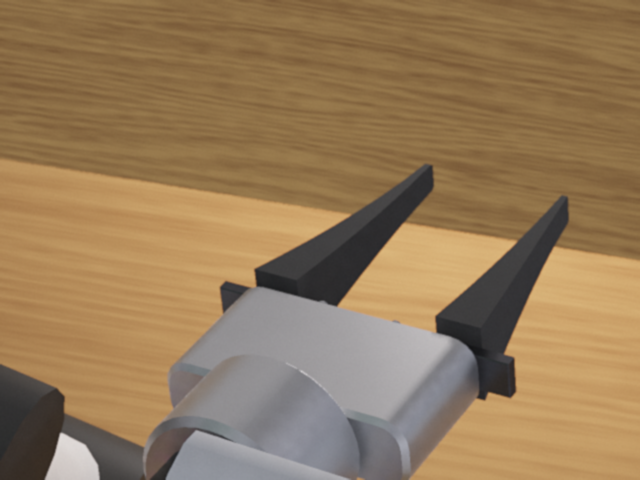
Measured from the camera, pixel x=492, y=335 is 40.8 in away.
Of the two, pixel x=546, y=309 and pixel x=320, y=353, the farther is pixel x=546, y=309.
Between pixel x=349, y=467 and pixel x=338, y=67, the one that lies farther from the camera is pixel x=338, y=67.
In camera coordinates, pixel x=435, y=445 has a depth of 39.4 in.
The actual distance between pixel x=320, y=353 and pixel x=338, y=67 is close to 52.0 in.
